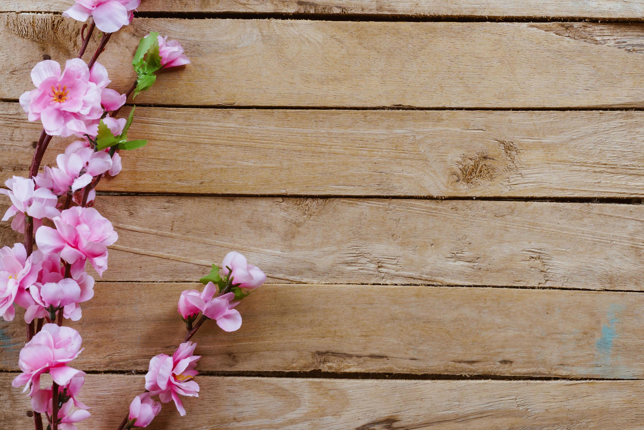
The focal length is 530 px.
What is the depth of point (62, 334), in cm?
24.2
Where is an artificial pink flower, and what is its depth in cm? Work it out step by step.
Position in the image: (66, 96)
Opposite edges: (26, 113), (109, 79)
Apparent size = sqrt((109 - 26)^2 + (113 - 79)^2) = 90 px
Real size ≈ 4.4 cm
Depth = focal length * real size / apparent size = 530 * 4.4 / 90 = 25.9 cm
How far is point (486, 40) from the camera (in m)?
0.301
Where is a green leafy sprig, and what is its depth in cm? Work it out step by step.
Position in the image: (147, 62)
Opposite edges: (135, 97), (152, 31)
Apparent size = sqrt((152 - 135)^2 + (97 - 31)^2) = 68 px
Real size ≈ 3.6 cm
Depth = focal length * real size / apparent size = 530 * 3.6 / 68 = 28.1 cm
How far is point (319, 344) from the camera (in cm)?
29.5
